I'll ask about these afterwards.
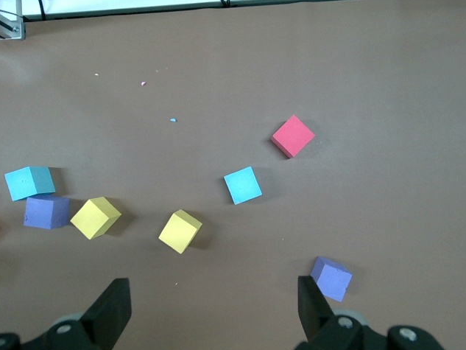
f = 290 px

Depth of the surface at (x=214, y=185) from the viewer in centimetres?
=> ~62.9 centimetres
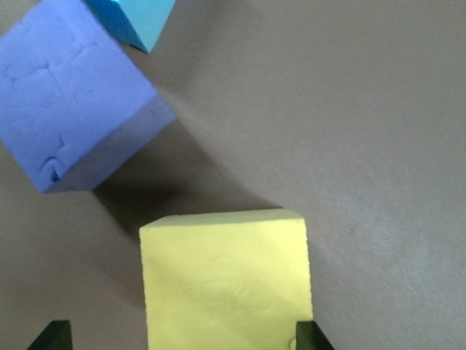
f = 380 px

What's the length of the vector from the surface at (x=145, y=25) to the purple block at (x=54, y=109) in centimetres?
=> ~6.6 centimetres
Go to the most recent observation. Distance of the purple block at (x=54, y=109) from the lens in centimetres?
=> ~14.5 centimetres
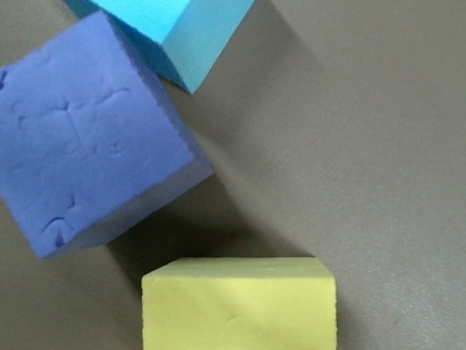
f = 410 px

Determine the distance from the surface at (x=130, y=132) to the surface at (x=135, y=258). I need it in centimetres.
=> ~7.6 centimetres
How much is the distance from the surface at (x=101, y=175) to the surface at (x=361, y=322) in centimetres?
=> ~12.9 centimetres
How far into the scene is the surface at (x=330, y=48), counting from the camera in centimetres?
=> ~19.5 centimetres
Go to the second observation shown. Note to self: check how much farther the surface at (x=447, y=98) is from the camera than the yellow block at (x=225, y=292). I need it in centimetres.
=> ~6.0 centimetres
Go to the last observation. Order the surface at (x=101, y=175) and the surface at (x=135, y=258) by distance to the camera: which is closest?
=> The surface at (x=101, y=175)
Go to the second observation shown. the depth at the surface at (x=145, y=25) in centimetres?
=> ~18.3 centimetres
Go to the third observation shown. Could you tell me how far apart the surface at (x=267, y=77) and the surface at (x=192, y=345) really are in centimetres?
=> ~12.6 centimetres
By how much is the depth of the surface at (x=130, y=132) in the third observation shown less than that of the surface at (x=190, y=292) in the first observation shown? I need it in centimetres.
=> 49.5 centimetres
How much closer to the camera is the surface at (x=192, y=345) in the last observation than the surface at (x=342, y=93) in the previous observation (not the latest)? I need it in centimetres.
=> 8.1 centimetres
